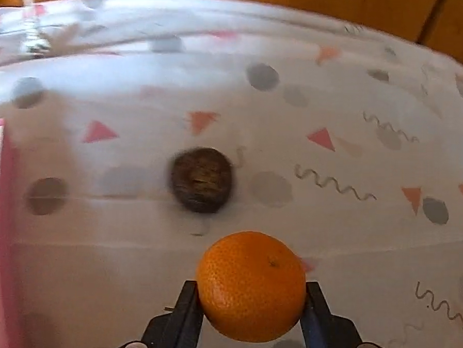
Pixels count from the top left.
The true width of the dark brown round fruit is 4.1 cm.
Comparing the orange mandarin and the dark brown round fruit, the smaller distance from the camera belongs to the orange mandarin.
